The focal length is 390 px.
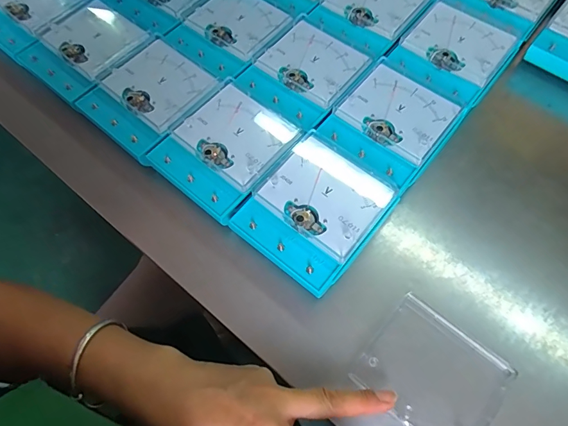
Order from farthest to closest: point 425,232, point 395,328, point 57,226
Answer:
1. point 57,226
2. point 425,232
3. point 395,328

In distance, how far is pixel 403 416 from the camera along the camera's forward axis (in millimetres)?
290

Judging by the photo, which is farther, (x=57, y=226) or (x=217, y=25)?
(x=57, y=226)

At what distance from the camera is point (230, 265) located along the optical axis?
13.78 inches

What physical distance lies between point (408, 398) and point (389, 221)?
0.475ft

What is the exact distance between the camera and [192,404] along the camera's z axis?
0.844 ft

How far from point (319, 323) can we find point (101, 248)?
3.504 ft

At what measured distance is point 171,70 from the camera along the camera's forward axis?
15.58 inches

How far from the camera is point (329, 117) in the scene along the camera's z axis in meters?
0.372

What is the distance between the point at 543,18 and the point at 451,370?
374mm

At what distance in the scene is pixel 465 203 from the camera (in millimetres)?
364

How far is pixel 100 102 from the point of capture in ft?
1.284

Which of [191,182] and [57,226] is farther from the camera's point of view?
[57,226]

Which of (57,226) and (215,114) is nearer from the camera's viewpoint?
(215,114)

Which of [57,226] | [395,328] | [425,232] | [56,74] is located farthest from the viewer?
[57,226]

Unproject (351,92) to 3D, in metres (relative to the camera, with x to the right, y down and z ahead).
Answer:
(0.066, -0.117, 0.378)

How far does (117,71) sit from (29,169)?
1.027m

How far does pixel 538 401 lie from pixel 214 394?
0.240 m

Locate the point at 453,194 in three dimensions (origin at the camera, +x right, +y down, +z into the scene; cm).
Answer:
(15.9, -1.8, 36.4)

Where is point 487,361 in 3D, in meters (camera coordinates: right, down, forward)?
(0.158, 0.115, 0.301)

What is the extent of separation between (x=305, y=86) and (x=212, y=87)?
9.2cm

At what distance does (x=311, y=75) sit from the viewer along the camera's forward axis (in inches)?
15.36

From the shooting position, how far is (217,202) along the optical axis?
34.2cm
